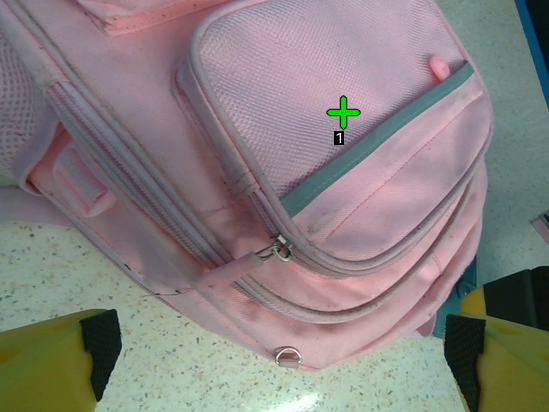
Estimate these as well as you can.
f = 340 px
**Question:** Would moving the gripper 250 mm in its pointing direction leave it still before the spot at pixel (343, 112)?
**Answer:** No

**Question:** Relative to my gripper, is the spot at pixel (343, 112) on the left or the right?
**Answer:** Right.

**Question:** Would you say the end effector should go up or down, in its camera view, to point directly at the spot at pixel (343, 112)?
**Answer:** Go up to aim at the spot at pixel (343, 112).

